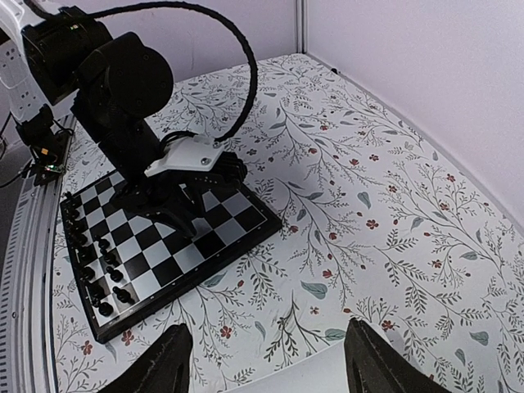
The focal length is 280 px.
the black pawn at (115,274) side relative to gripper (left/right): Left.
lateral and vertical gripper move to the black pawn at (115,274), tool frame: 0.19m to the left and 0.14m down.
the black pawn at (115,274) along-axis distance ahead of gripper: 0.18m.
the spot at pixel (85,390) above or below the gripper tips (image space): Below.
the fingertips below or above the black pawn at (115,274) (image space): Below.
